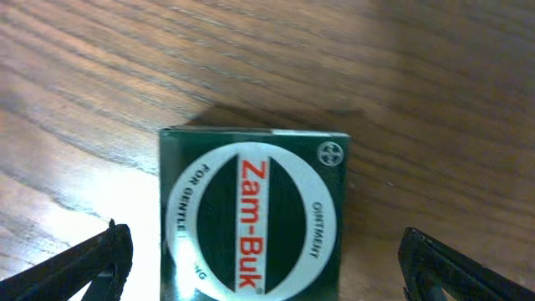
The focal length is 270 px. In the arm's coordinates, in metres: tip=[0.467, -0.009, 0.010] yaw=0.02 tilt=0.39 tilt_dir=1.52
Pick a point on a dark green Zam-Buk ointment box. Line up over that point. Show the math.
Dark green Zam-Buk ointment box: at (251, 210)
Where the gripper would land: (264, 248)
Offset right in the image: about -0.005 m
Offset up in the image: about 0.016 m
Image right, in the arm's axes = (cos(yaw), sin(yaw)) = (cos(0.02), sin(0.02)) = (1.000, 0.020)
Image up, in the arm's axes = (-sin(yaw), cos(yaw)) = (-0.020, 1.000)
Move = offset right * image right + offset up * image up = -0.005 * (1.000, 0.020) + 0.016 * (-0.020, 1.000) = (-0.005, 0.016) m
Goal = tip + move = (0.467, -0.009) + (-0.005, 0.016) = (0.462, 0.007) m
Length of the move = sqrt((-0.005)^2 + 0.016^2) = 0.017 m
Already lined up (within 0.02 m)? 0.017 < 0.02, so yes
